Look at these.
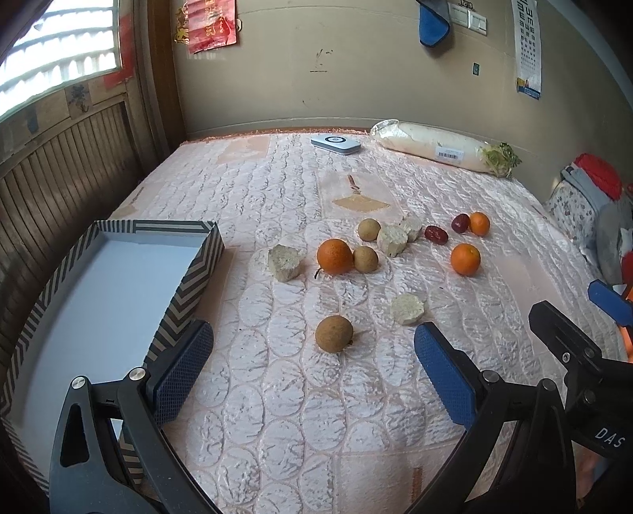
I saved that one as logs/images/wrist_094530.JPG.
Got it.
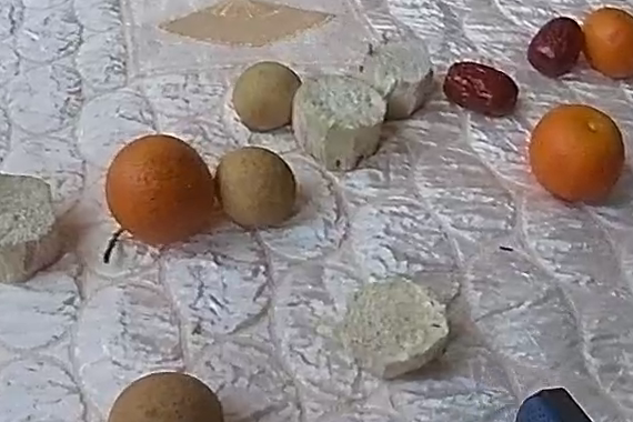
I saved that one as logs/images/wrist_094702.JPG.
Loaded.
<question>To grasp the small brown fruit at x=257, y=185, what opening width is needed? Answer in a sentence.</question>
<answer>From the image, the width of the small brown fruit at x=257, y=185 is estimated at 0.024 metres.</answer>
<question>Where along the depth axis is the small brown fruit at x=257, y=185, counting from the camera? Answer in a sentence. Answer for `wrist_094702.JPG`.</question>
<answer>The distance between the lens and the small brown fruit at x=257, y=185 is 0.201 metres.</answer>
